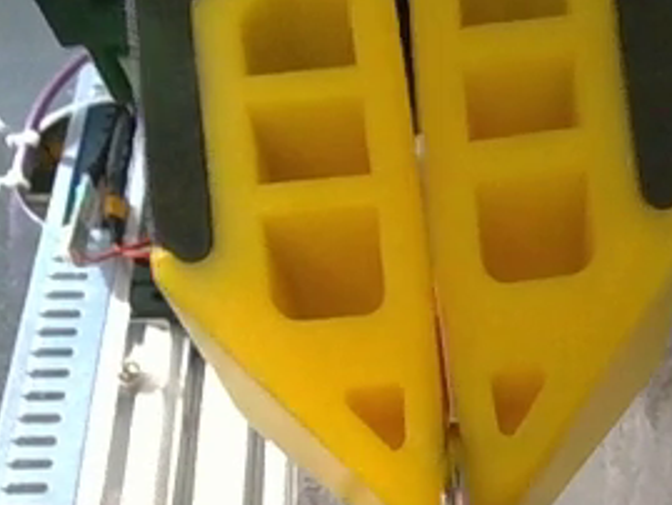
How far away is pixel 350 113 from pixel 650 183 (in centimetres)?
2.9

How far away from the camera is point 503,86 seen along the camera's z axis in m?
0.093

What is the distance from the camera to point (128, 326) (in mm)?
483

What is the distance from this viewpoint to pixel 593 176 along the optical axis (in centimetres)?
8.8

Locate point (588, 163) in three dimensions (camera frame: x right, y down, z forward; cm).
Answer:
(2.3, -0.8, 8.9)

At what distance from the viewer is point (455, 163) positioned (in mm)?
90

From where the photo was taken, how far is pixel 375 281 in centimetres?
9.8

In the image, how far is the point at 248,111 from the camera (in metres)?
0.095

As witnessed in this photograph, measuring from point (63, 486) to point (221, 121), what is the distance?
1.226 ft

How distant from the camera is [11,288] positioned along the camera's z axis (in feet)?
1.630

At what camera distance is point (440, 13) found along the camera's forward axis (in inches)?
3.64

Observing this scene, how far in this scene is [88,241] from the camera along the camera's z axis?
19.90 inches

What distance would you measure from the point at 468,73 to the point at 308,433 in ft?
0.120

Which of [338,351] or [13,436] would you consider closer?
[338,351]

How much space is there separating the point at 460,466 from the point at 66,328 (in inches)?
16.53

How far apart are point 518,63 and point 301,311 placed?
3.3 cm

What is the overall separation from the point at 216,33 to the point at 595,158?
0.039 m

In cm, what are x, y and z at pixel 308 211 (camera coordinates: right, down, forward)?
(-0.2, -0.4, 9.1)

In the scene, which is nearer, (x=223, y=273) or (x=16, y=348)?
(x=223, y=273)

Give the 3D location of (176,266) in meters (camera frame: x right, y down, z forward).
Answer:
(-0.015, 0.001, 0.093)
